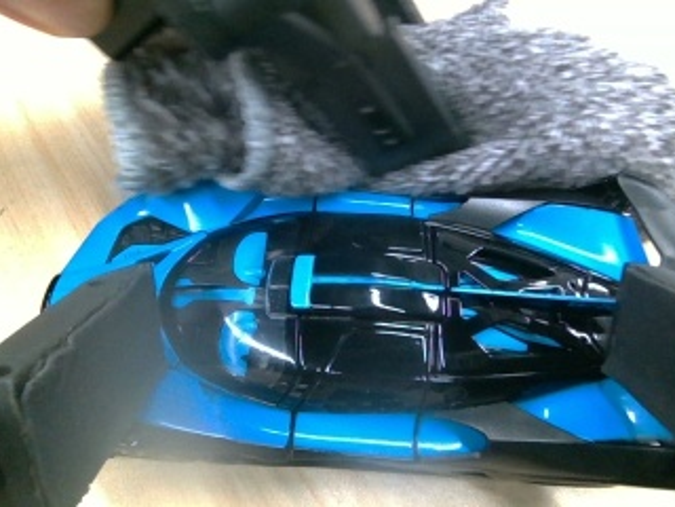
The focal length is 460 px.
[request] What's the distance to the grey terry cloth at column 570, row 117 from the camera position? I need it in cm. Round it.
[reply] Roughly 10 cm from the viewpoint.
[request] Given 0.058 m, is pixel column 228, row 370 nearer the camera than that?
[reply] No
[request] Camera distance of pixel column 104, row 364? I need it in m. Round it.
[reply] Roughly 0.07 m.
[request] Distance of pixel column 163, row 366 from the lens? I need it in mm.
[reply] Approximately 87 mm.
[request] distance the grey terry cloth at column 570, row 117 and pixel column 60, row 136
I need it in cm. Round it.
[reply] They're about 15 cm apart.
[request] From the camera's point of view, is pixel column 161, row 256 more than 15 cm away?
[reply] No
